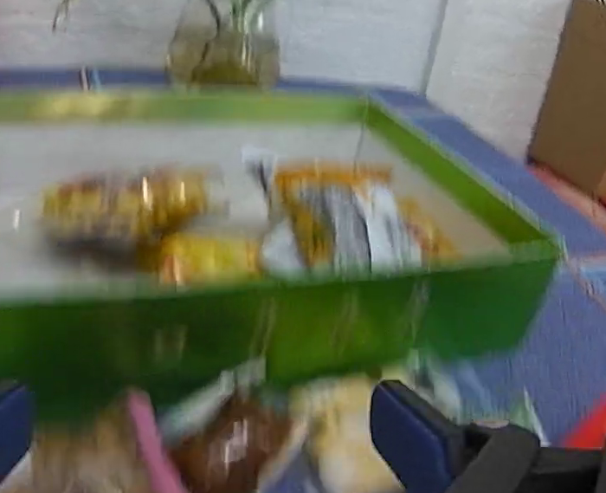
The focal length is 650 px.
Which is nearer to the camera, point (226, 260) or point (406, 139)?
point (226, 260)

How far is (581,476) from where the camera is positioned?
3.62 inches

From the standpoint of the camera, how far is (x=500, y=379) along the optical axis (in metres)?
0.324

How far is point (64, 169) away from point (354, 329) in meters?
0.225

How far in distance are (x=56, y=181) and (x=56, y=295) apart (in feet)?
0.685

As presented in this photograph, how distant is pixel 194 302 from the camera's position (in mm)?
229

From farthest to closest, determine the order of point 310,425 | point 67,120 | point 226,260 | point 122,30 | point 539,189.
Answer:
point 122,30, point 539,189, point 67,120, point 226,260, point 310,425

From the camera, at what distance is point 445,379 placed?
29.2 cm

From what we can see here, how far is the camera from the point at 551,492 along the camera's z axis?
0.093m

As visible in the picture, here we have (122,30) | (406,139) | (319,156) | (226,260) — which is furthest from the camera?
(122,30)

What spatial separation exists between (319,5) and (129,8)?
0.214 metres

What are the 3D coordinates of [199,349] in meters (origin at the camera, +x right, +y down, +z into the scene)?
(-0.039, 0.039, 0.242)

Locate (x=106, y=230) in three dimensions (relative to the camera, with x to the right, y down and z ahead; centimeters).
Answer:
(-9.3, -0.8, 29.9)

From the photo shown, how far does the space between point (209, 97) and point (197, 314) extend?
21.6cm

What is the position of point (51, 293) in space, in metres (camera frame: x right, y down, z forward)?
(-0.084, 0.016, 0.204)

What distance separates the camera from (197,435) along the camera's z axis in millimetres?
225

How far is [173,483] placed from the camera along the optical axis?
0.203m

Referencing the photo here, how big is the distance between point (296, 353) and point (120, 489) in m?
0.101

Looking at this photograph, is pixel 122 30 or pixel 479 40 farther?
pixel 479 40

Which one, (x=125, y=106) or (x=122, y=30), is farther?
(x=122, y=30)

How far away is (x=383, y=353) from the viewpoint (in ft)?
0.955

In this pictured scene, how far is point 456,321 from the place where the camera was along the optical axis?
0.989 ft

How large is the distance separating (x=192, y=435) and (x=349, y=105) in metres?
0.298
